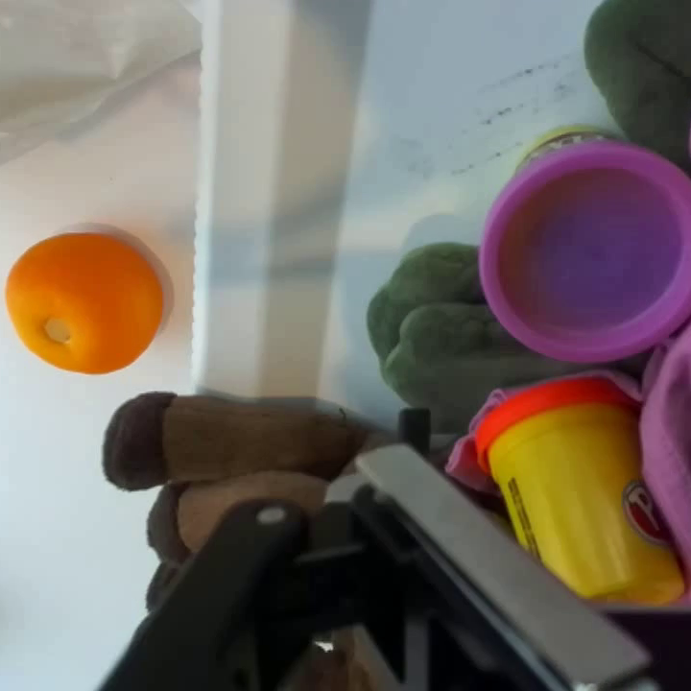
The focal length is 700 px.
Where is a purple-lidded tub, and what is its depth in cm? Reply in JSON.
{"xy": [597, 251], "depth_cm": 16.1}
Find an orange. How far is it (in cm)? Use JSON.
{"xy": [83, 303], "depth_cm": 35.7}
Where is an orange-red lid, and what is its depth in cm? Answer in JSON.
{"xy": [549, 401], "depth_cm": 18.1}
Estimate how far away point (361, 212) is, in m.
0.21
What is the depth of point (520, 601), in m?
0.09
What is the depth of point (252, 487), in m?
0.23
